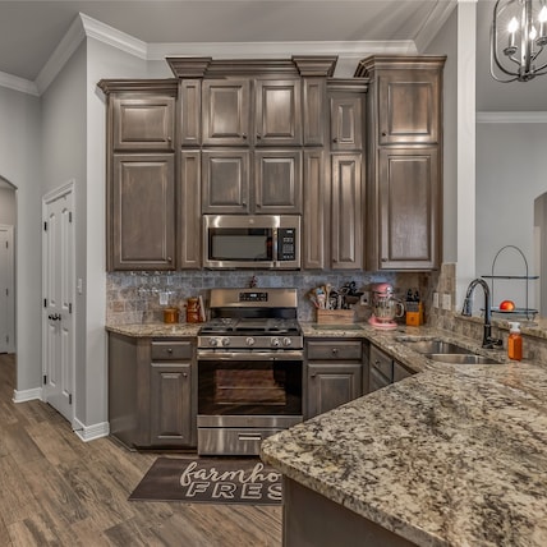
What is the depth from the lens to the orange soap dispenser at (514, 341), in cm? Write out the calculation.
Opposite edges: (515, 321), (515, 360)
Real size parallel to the image plane ≈ 19.7 cm
Size in pixels = 360 − 321 = 39 px
Focal length ≈ 370 px
Distance from the camera = focal length × real size / size in pixels = 370 × 19.7 / 39 = 186.9 cm
